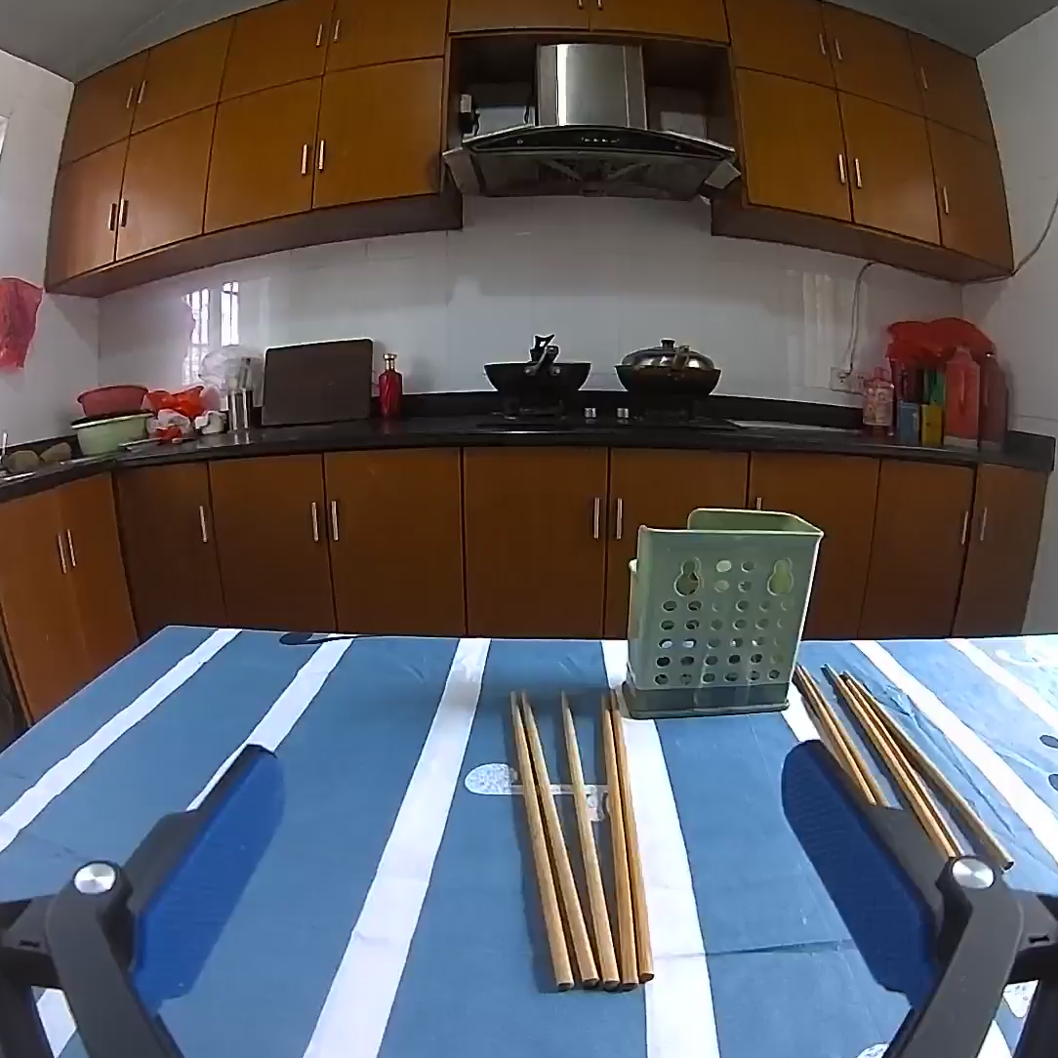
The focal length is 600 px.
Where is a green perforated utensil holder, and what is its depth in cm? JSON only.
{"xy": [720, 588], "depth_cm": 39.5}
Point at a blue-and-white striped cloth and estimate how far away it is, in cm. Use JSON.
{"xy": [373, 1020], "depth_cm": 18.6}
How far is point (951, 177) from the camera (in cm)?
133.5
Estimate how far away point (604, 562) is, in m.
1.58
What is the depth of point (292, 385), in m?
1.91
